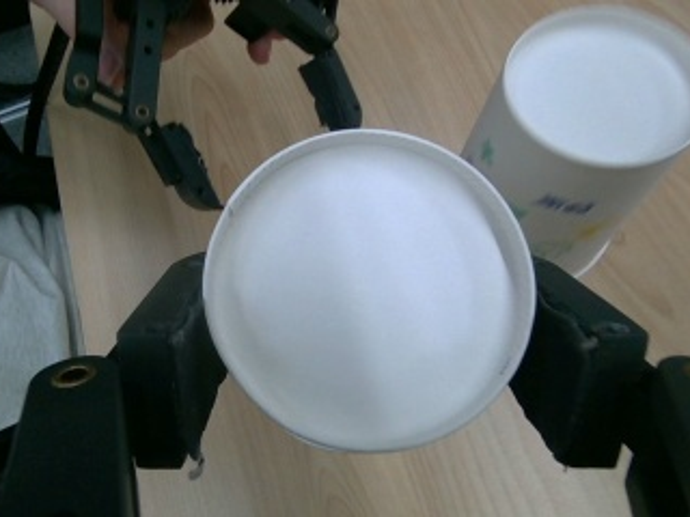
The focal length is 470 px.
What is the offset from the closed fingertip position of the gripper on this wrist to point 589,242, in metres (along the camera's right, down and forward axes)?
(0.079, -0.012, 0.048)

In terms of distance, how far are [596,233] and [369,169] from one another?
10.7cm

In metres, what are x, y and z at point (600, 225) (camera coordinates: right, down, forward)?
(0.080, -0.011, 0.151)

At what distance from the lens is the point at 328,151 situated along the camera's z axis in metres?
0.082

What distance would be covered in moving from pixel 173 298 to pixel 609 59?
144 millimetres

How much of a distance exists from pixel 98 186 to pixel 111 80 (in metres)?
0.181

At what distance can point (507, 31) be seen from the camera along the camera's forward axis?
0.368 m

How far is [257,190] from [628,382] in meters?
0.066

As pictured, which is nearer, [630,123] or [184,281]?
[184,281]

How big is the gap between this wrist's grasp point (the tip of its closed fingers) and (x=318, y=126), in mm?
261

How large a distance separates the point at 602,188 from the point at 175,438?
12.9 centimetres

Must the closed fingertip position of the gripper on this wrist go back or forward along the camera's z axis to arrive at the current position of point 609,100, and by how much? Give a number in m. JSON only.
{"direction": "forward", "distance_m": 0.027}

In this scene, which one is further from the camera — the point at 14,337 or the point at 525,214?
the point at 14,337

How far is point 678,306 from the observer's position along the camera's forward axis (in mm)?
289

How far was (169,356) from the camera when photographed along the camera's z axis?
68mm

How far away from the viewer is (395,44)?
37.1cm

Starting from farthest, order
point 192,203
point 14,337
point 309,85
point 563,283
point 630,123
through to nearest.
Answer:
point 14,337 → point 309,85 → point 192,203 → point 630,123 → point 563,283

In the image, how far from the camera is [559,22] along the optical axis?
145mm

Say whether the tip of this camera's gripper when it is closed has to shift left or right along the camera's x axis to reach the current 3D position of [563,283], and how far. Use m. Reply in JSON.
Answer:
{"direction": "right", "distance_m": 0.036}

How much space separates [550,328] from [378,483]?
22.0cm

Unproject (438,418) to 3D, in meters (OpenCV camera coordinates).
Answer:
(0.015, 0.025, 0.075)

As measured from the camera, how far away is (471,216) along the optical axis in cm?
8.2

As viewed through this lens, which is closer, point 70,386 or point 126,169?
point 70,386

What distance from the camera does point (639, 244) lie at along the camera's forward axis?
0.996 feet

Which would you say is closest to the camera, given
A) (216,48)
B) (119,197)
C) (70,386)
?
(70,386)

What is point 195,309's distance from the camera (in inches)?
2.97

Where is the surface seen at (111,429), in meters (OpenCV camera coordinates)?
(-0.029, 0.021, 0.056)
